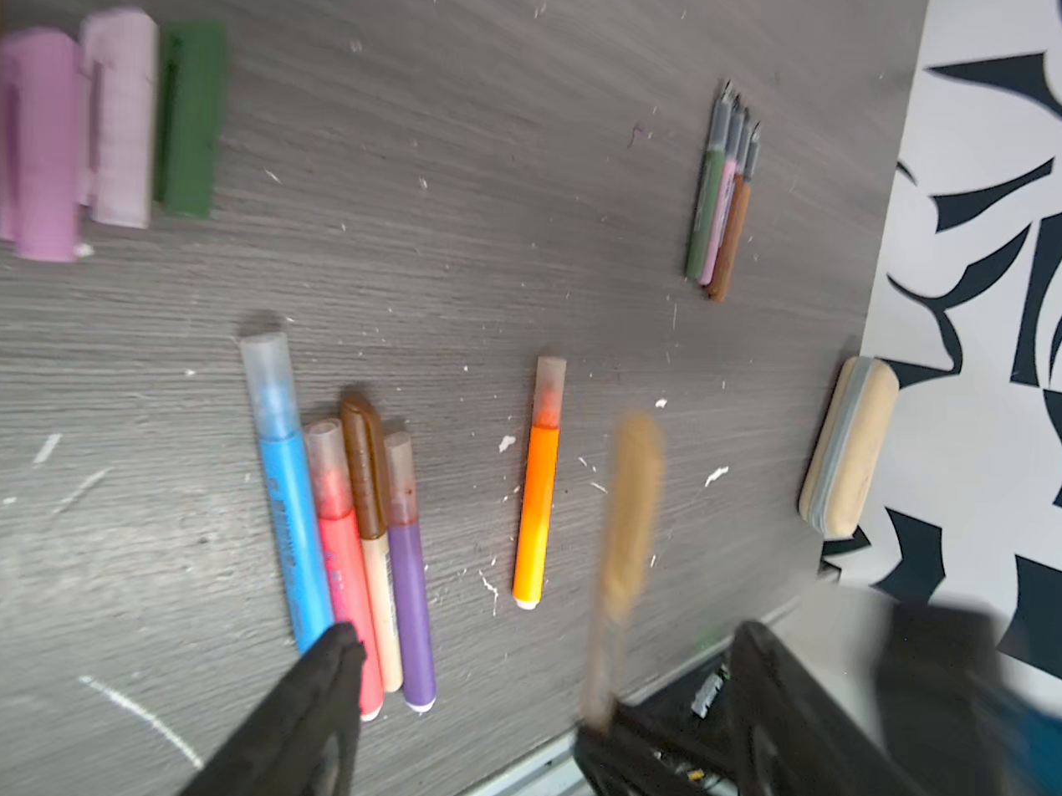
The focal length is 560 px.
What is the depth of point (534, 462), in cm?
30.4
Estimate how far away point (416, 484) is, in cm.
26.6
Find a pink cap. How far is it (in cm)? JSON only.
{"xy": [38, 55], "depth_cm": 15.1}
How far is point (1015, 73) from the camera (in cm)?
61.0
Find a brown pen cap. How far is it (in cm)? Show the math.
Position in the image: (361, 420)
Edge pixels: (357, 393), (379, 536)
Span in pixels = √((379 − 357)² + (536 − 393)²) = 145 px
True span ≈ 6.0 cm
Depth = focal length × true span / span in pixels = 560 × 6.0 / 145 = 23.2 cm
